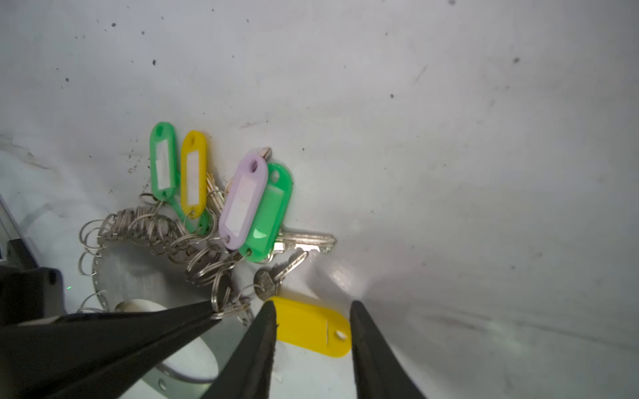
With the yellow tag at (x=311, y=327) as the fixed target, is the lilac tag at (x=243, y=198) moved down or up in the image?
Down.

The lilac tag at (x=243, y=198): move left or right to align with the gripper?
Right.

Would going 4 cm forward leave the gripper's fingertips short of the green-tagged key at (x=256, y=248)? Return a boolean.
False

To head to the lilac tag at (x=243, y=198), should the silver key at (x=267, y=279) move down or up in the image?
Up.

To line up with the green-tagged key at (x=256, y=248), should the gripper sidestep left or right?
Left.

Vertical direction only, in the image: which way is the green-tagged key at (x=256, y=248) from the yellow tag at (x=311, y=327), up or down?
Up.

